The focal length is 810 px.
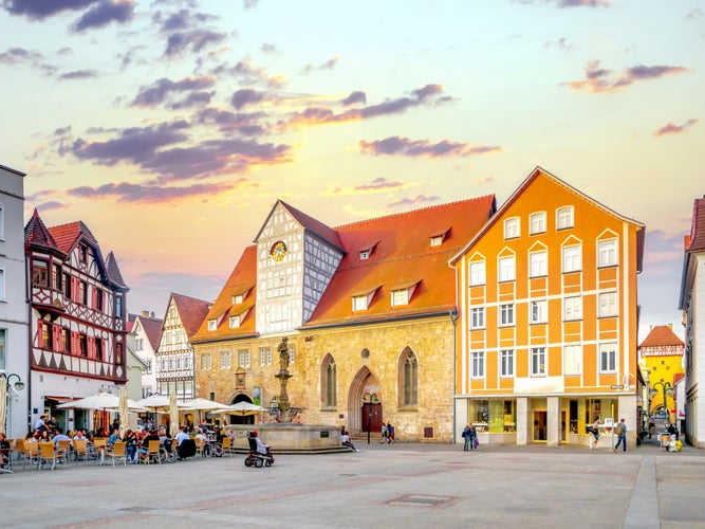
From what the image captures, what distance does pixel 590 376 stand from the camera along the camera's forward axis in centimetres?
4297

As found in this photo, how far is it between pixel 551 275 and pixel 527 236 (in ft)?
9.06

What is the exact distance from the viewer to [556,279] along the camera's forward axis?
4514 centimetres

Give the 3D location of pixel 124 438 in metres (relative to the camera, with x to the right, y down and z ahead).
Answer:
(-8.66, 6.59, 30.77)

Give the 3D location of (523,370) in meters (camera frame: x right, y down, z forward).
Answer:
(9.57, 5.94, 45.62)

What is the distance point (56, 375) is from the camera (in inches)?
1608

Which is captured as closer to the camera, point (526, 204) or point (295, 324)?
point (526, 204)

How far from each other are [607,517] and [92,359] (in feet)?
123

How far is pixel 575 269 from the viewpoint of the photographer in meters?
44.6

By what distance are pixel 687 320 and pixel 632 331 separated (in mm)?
13674

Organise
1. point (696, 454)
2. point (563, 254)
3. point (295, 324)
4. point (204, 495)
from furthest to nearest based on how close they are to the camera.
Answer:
1. point (295, 324)
2. point (563, 254)
3. point (696, 454)
4. point (204, 495)

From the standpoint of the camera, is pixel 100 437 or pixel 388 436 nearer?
pixel 100 437

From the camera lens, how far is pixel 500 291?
47203 millimetres

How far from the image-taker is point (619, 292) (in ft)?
140

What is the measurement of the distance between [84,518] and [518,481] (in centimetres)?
1096

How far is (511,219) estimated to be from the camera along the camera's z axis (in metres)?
47.5

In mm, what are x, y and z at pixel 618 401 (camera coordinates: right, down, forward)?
(13686, 7034, 42016)

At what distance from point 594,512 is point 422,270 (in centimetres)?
3939

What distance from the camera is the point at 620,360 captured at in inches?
1657

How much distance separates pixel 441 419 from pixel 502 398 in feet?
13.2

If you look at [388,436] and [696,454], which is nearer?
[696,454]

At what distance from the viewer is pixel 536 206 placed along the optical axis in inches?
1833

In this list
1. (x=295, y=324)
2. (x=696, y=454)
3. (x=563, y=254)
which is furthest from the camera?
(x=295, y=324)
